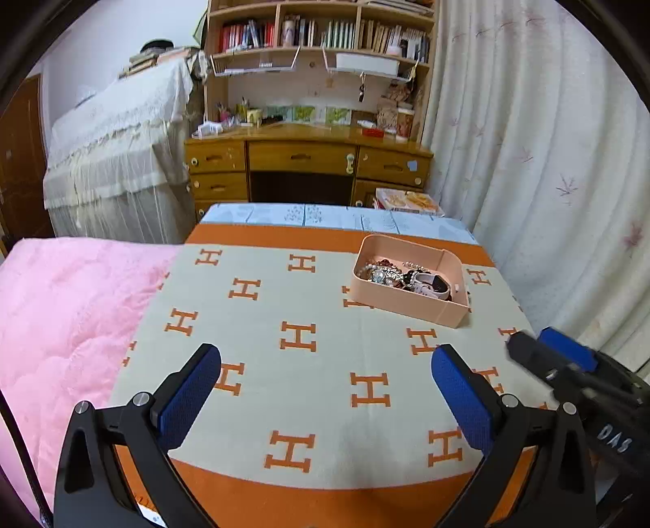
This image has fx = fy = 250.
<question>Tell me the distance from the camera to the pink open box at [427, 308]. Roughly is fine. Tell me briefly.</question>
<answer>About 33cm.</answer>
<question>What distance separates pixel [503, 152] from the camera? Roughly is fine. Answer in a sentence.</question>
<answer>It's roughly 49cm from the lens.</answer>
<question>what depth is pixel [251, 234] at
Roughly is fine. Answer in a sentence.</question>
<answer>The camera is 49cm from pixel [251, 234].</answer>
